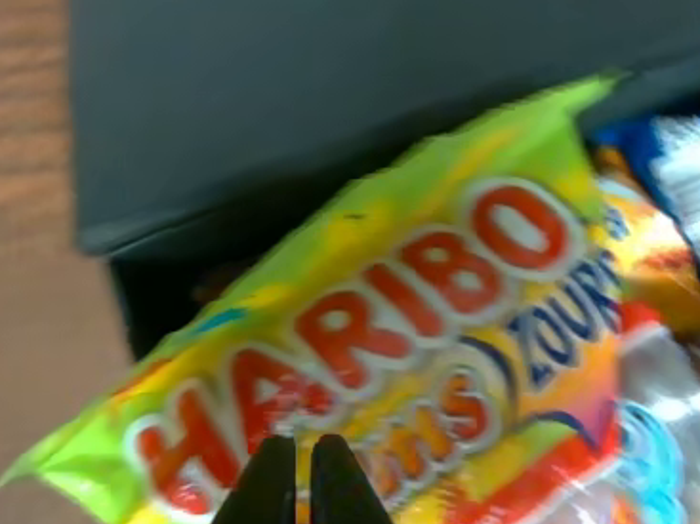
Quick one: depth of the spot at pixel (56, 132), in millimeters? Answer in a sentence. The depth is 216 millimetres.
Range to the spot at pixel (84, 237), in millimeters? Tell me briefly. Roughly 209 millimetres.
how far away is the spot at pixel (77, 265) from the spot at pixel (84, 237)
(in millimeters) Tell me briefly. Looks like 12 millimetres.
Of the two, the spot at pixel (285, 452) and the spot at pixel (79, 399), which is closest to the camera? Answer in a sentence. It's the spot at pixel (285, 452).
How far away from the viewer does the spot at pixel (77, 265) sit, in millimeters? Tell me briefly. 213 millimetres from the camera.
